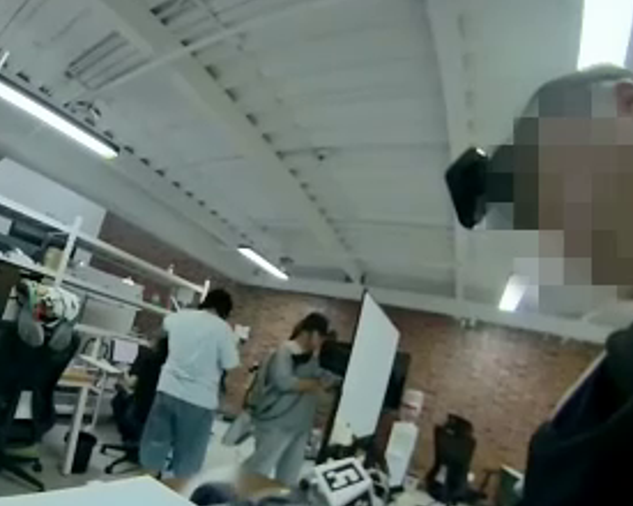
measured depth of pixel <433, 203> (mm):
2973
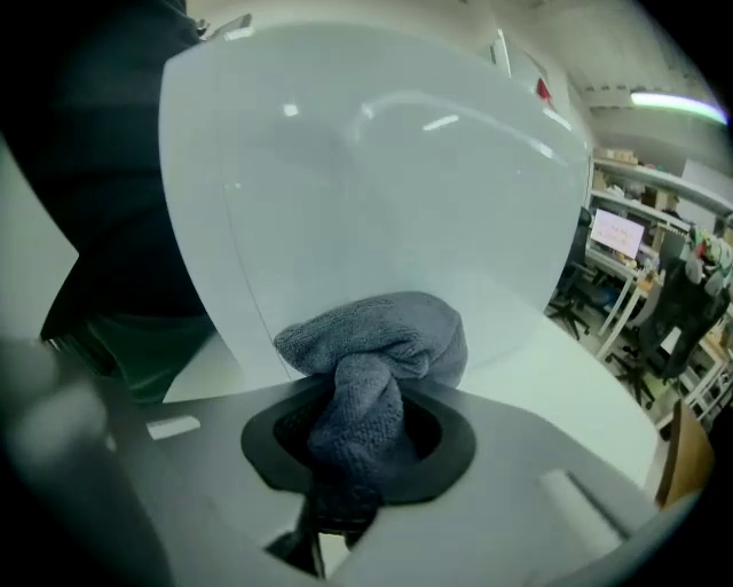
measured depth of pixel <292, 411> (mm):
61
